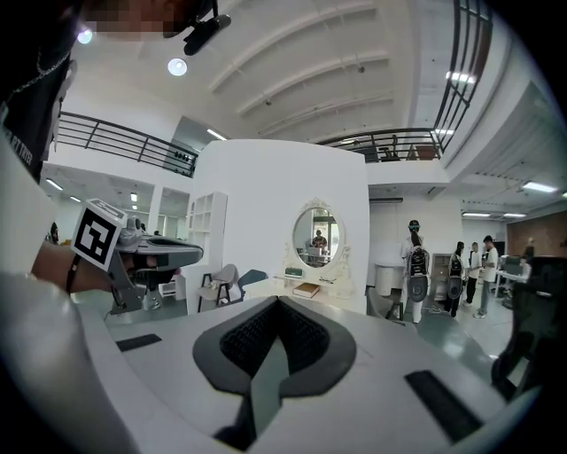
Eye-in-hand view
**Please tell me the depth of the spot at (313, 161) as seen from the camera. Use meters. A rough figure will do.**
It's about 1.34 meters away.

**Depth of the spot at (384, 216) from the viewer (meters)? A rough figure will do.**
2.90 meters, roughly.

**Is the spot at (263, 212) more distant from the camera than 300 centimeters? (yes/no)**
No.

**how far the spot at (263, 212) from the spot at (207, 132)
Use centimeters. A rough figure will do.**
Somewhere around 470 centimeters.

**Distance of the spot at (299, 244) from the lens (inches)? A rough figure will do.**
I'd estimate 53 inches.

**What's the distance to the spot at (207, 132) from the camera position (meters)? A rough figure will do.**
Depth: 3.91 meters.

